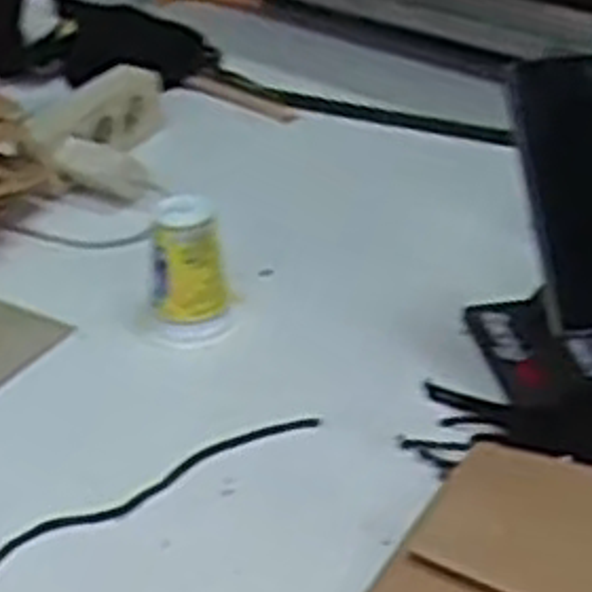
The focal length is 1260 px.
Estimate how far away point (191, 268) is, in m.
0.79
